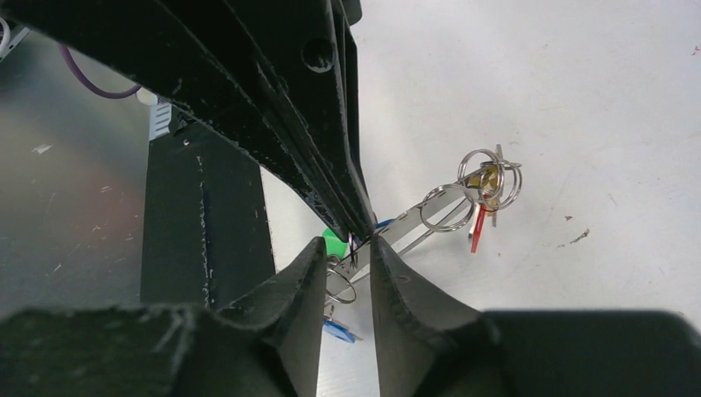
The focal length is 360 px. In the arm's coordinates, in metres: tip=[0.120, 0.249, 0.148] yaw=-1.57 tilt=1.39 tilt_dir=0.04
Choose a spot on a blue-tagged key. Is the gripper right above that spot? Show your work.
Blue-tagged key: pixel (339, 331)
Spot straight below the gripper: (347, 244)
Offset right in the image ≈ -0.036 m
Offset up in the image ≈ -0.013 m
Image right, in the arm's axes = (cos(yaw), sin(yaw)) = (cos(-1.57), sin(-1.57)) = (0.001, -1.000)
Image up, in the arm's axes = (-sin(yaw), cos(yaw)) = (1.000, 0.001)
Move = offset right × image right + offset up × image up = -0.036 × (0.001, -1.000) + (-0.013) × (1.000, 0.001) = (-0.013, 0.036) m
Goal = tip + move = (0.120, 0.249) + (-0.013, 0.036) = (0.107, 0.285) m
Distance to move = √((-0.013)² + 0.036²) = 0.038 m
Lined up (within 0.02 m)? 0.038 ≥ 0.02, so no
